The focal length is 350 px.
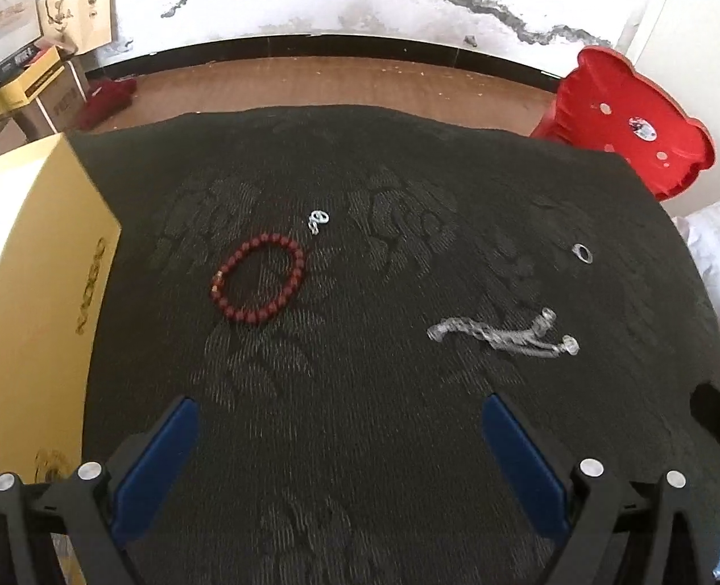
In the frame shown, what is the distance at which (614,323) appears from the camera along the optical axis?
0.249 metres

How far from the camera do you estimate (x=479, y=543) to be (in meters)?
0.166

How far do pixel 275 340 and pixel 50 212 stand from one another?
16.7cm

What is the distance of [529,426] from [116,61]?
1.803m

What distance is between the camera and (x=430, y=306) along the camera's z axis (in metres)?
0.236

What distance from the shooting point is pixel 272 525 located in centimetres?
16.2

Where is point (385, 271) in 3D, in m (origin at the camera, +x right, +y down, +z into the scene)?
(0.018, -0.015, 0.245)

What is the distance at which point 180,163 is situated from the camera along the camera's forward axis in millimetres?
276

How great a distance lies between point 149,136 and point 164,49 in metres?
1.299

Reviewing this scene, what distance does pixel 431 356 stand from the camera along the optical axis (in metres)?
0.220

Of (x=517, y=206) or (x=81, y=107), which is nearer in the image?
(x=517, y=206)

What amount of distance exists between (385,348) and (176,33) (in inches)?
61.05

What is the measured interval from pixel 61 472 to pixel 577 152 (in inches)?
23.35

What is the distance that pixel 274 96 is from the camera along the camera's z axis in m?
1.055

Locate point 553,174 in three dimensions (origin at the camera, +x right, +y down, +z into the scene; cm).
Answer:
(21.4, -12.8, 32.5)

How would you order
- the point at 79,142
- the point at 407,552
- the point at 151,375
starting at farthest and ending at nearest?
the point at 79,142 > the point at 151,375 > the point at 407,552

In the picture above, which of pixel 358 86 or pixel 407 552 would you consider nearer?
pixel 407 552

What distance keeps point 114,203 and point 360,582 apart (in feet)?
1.144

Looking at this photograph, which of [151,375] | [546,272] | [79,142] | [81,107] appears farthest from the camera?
[81,107]

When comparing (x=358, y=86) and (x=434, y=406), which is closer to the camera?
(x=434, y=406)

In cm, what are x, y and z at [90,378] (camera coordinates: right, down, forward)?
(-18.5, 5.9, 18.3)

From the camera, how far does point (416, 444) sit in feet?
0.635

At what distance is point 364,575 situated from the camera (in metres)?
0.154
